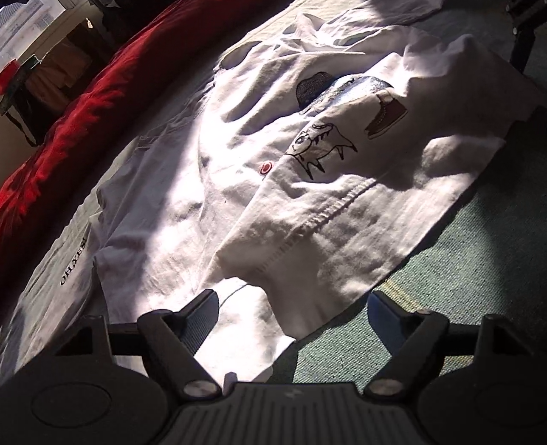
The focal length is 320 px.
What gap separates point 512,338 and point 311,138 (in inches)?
7.70

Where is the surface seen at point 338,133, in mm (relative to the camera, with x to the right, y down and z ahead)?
(49, -68, 233)

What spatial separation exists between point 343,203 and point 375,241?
0.112 ft

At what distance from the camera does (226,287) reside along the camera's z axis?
0.21m

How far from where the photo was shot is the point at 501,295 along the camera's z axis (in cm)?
14.8

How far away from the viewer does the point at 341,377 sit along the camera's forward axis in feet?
0.56

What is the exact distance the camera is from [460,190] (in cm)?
19.5

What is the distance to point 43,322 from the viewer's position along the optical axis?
40.6cm

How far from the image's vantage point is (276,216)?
0.21 m

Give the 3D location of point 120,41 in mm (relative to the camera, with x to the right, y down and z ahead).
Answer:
(-948, -1090, 1542)

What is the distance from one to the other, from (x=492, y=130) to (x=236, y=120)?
292 millimetres

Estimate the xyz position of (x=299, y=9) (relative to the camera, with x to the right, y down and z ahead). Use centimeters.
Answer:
(4.9, -45.1, 56.5)

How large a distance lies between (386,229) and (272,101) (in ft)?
0.70

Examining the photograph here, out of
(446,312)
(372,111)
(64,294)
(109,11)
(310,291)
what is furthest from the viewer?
(109,11)

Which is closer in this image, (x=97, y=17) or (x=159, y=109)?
(x=159, y=109)

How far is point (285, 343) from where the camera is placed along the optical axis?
198 millimetres

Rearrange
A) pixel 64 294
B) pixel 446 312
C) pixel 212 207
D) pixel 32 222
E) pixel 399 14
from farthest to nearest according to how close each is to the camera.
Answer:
pixel 32 222 > pixel 64 294 > pixel 399 14 > pixel 212 207 > pixel 446 312

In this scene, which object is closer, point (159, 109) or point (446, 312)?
point (446, 312)

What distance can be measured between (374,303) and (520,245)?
0.393ft

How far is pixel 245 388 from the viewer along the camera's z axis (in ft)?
0.20

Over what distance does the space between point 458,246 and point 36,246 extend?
816 millimetres

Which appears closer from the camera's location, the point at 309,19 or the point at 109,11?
the point at 309,19

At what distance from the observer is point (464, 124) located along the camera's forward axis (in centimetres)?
21.6
